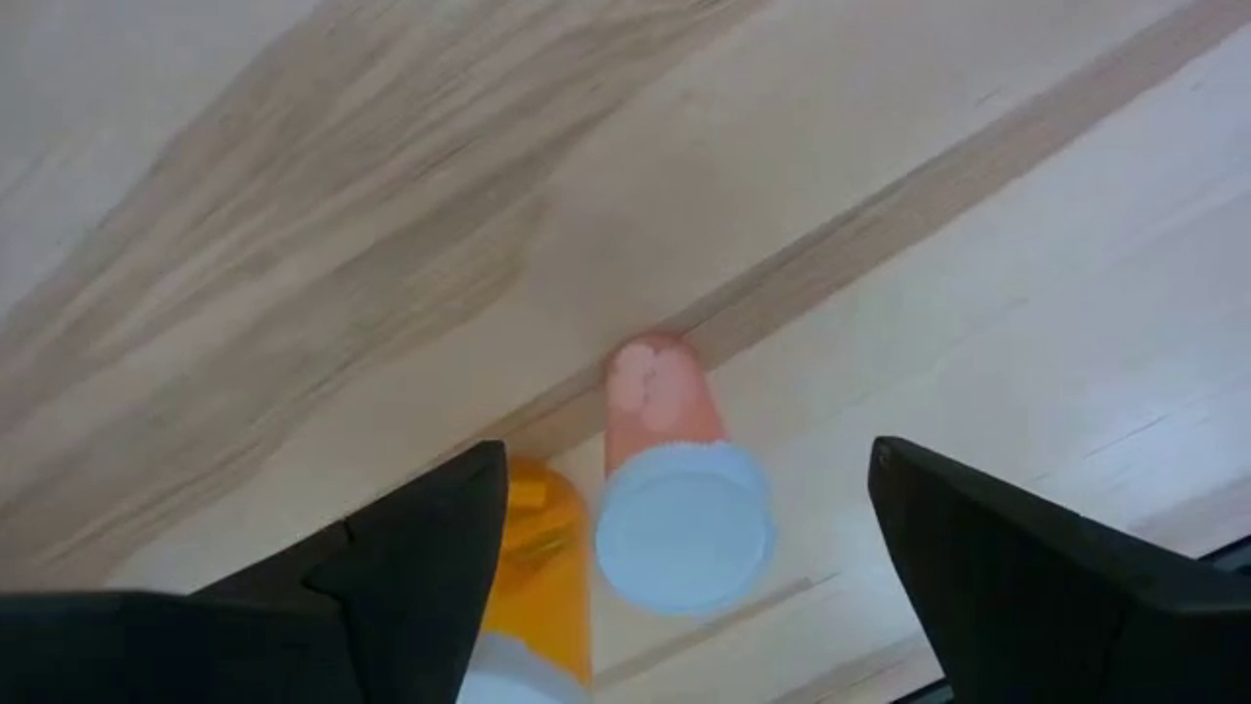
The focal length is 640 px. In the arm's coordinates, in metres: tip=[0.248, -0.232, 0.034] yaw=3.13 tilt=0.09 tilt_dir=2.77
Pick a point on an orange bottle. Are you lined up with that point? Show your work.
Orange bottle: at (538, 568)
Spot straight below the gripper: (689, 468)
Gap right in the image: about -0.029 m
Gap up in the image: about -0.031 m
Image right, in the arm's axes = (cos(yaw), sin(yaw)) = (cos(3.13), sin(3.13)) = (-1.000, 0.012)
Image up, in the arm's axes = (-sin(yaw), cos(yaw)) = (-0.012, -1.000)
Move = gap right * image right + gap up * image up = -0.029 * (-1.000, 0.012) + (-0.031) * (-0.012, -1.000) = (0.029, 0.031) m
Goal = tip + move = (0.248, -0.232) + (0.029, 0.031) = (0.277, -0.201) m
Distance to move = sqrt(0.029^2 + 0.031^2) = 0.042 m
Lined up (within 0.02 m)? 0.042 >= 0.02, so no
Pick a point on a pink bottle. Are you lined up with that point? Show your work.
Pink bottle: at (665, 487)
Spot straight below the gripper: (689, 468)
Gap right in the image: about -0.007 m
Gap up in the image: about 0.007 m (as if seen from straight overhead; perspective puts the point's pixel below the landing spot)
Image right, in the arm's axes = (cos(yaw), sin(yaw)) = (cos(3.13), sin(3.13)) = (-1.000, 0.012)
Image up, in the arm's axes = (-sin(yaw), cos(yaw)) = (-0.012, -1.000)
Move = gap right * image right + gap up * image up = -0.007 * (-1.000, 0.012) + 0.007 * (-0.012, -1.000) = (0.007, -0.007) m
Goal = tip + move = (0.248, -0.232) + (0.007, -0.007) = (0.255, -0.239) m
Distance to move = sqrt(0.007^2 + (-0.007)^2) = 0.010 m
Lined up (within 0.02 m)? 0.010 < 0.02, so yes
